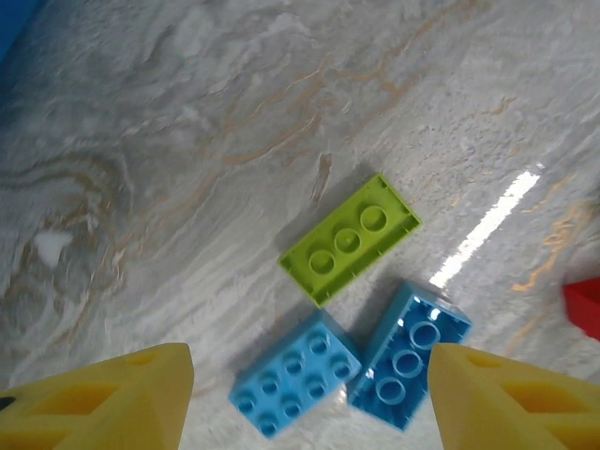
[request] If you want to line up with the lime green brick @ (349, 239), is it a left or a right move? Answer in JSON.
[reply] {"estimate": "right"}
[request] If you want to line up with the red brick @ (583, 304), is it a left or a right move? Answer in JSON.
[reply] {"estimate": "right"}
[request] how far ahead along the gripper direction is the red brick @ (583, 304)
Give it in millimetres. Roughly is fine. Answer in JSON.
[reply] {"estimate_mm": 69}
